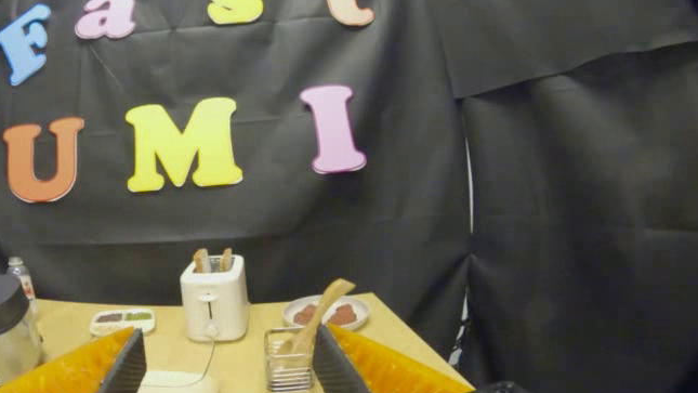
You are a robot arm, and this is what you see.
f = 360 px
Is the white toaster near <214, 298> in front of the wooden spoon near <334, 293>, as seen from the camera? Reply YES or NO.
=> NO
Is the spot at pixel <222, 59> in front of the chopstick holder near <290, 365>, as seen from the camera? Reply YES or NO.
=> NO
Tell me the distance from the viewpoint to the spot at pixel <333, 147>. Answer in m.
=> 1.047 m
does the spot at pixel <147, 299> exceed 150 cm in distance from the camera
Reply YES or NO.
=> NO
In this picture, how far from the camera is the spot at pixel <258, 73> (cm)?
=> 101.7 cm
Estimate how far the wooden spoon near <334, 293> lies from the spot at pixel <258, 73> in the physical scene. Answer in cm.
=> 83.5 cm
